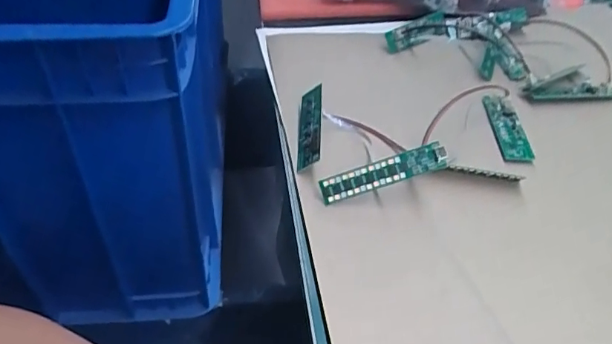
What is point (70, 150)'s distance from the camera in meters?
0.322

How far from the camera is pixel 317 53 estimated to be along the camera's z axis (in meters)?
0.535

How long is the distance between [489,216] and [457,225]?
0.085 ft

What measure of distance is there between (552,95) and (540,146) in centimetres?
8.4

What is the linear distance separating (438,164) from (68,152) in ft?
0.784

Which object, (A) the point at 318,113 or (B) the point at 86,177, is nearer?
(B) the point at 86,177

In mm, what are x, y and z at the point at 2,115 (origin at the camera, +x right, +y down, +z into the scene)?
(-181, -34, 302)

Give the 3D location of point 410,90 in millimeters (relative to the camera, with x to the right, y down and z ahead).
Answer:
(121, -95, 590)

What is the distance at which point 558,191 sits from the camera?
0.364 meters

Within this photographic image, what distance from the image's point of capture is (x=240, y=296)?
1.600 feet

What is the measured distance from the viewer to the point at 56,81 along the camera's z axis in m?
0.282

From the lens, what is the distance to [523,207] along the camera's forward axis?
349 mm

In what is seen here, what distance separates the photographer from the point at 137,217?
37.0cm

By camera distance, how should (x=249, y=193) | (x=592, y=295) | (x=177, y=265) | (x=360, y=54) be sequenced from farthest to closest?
(x=249, y=193) → (x=360, y=54) → (x=177, y=265) → (x=592, y=295)

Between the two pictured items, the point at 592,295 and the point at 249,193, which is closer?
the point at 592,295

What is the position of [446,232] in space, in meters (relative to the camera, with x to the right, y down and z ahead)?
(0.091, 0.039, 0.326)

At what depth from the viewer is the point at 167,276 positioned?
0.424 meters

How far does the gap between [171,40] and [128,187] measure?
0.122m

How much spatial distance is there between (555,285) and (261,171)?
0.645 m

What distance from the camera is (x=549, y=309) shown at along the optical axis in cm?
29.3

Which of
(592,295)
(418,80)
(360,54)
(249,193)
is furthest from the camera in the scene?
(249,193)

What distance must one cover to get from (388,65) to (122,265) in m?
0.326
